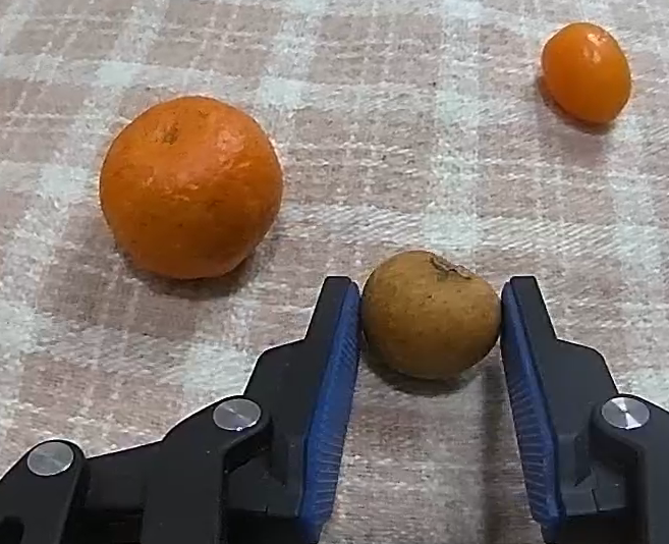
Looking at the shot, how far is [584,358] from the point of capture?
93 millimetres

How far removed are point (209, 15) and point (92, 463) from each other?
13.9 centimetres

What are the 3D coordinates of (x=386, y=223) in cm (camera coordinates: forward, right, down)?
(14.6, 1.2, -1.1)

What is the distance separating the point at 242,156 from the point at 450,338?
53 mm

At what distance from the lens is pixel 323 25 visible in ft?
0.572

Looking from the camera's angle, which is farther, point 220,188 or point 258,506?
point 220,188

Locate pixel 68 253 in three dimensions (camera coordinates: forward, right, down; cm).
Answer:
(13.8, -6.3, -0.2)

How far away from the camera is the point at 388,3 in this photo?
0.587 feet

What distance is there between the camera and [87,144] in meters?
0.153

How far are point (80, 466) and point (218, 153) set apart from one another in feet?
0.219

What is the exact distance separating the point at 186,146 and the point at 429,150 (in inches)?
2.56

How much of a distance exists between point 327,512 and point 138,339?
66mm

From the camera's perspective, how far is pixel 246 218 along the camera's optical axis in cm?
12.5

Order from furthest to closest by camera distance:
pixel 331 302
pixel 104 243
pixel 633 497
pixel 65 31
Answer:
pixel 65 31 → pixel 104 243 → pixel 331 302 → pixel 633 497

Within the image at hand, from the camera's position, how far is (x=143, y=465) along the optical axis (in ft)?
0.268

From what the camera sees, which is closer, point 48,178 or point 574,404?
point 574,404

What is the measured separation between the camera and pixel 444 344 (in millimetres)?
112

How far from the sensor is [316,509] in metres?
0.076

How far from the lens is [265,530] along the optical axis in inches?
2.92

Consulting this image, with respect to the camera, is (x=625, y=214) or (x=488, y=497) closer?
(x=488, y=497)

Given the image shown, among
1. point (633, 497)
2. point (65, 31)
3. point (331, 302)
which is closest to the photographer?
point (633, 497)

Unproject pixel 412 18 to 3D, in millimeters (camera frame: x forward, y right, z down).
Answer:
(176, 23, -76)
